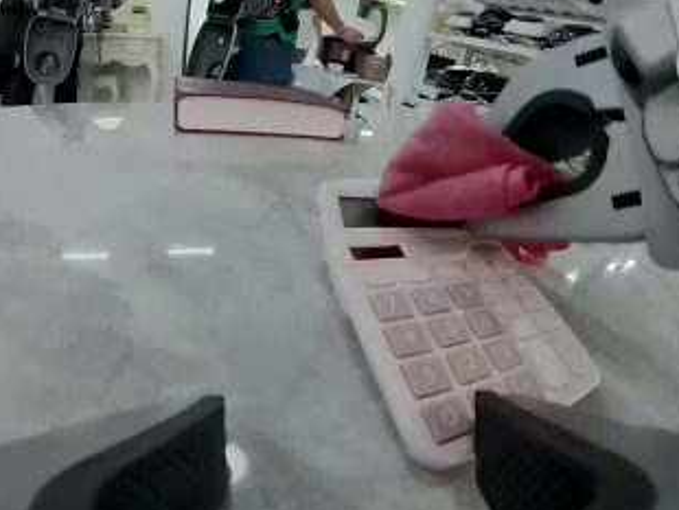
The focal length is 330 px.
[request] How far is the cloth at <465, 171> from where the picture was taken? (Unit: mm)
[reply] 157 millimetres.
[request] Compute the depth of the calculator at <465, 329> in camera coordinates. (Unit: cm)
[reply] 14 centimetres.
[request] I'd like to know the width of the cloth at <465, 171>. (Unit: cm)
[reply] 6 centimetres.
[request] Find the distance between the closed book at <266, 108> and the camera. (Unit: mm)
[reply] 382 millimetres.
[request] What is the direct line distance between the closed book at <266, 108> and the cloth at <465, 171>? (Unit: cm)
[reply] 31 centimetres.
